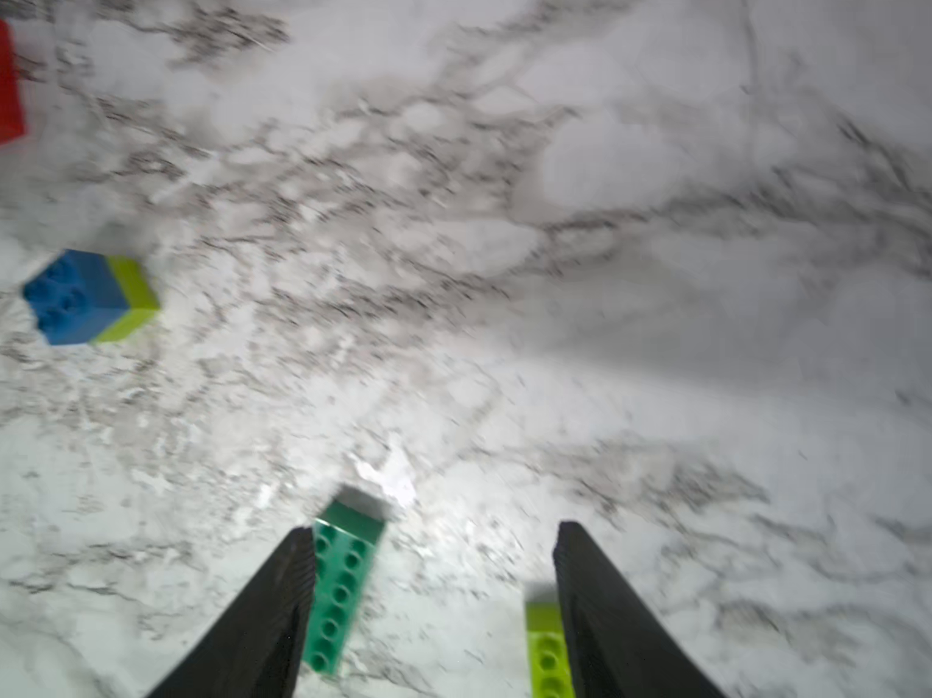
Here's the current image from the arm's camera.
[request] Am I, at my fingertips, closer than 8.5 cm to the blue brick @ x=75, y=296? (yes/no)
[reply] No.
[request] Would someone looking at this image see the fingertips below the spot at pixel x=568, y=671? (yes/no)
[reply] No.
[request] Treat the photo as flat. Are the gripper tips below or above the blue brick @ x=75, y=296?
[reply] Below.
